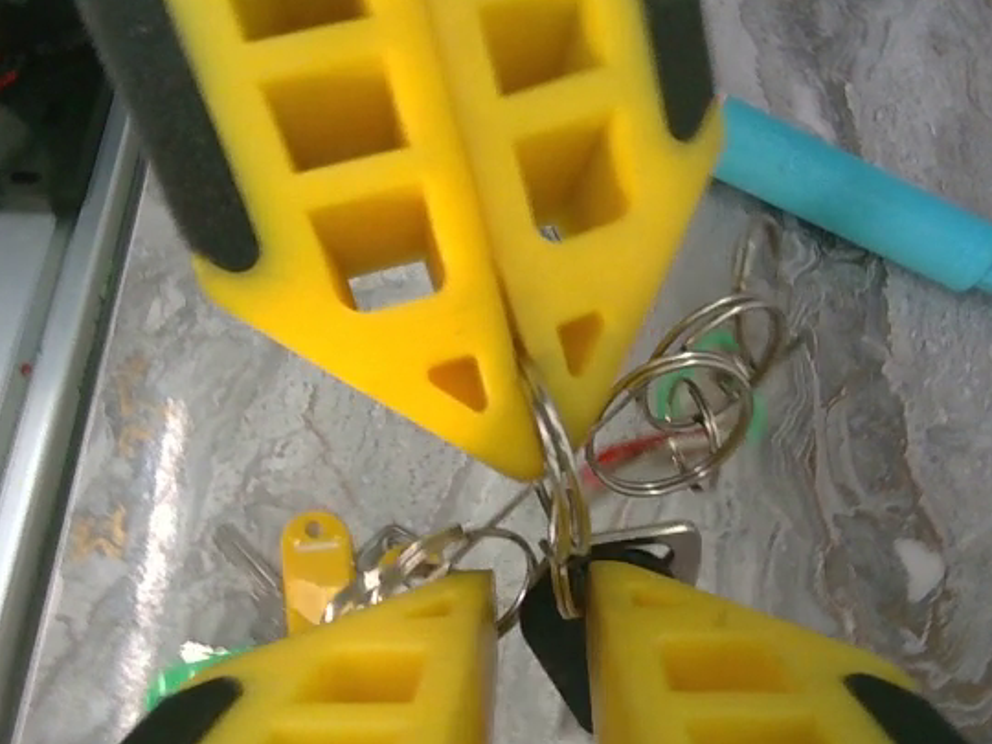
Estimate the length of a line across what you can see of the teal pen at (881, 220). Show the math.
Physical size ≈ 3.1 cm
Edge pixels: (868, 248), (901, 180)
Size in pixels = √((901 − 868)² + (248 − 180)²) = 76 px
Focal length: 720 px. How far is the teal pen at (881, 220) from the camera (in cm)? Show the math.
Distance from the camera = focal length × physical size / size in pixels = 720 × 3.1 / 76 = 29.4 cm
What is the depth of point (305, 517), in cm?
23.7
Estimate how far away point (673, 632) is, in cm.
7.2
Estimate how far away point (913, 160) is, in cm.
35.8
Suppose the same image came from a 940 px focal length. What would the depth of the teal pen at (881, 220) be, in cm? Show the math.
Distance from the camera = focal length × physical size / size in pixels = 940 × 3.1 / 76 = 38.3 cm
